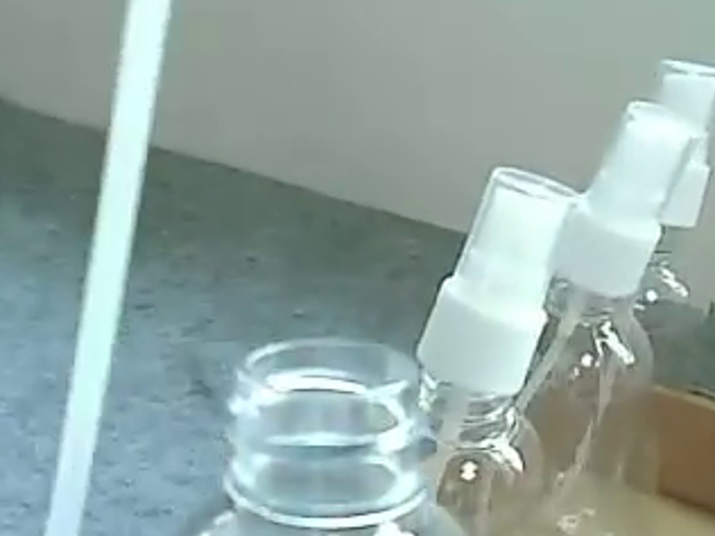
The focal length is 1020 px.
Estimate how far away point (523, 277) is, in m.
0.194
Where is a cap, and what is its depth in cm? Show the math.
Location: (487, 320)
Edge pixels: (463, 387), (534, 175)
Size in the image = sqrt((534 - 463)^2 + (387 - 175)^2) = 224 px
True size: about 4.3 cm
Depth = focal length * true size / size in the image = 1020 * 4.3 / 224 = 19.6 cm
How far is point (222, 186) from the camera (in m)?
0.565
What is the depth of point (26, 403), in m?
0.388
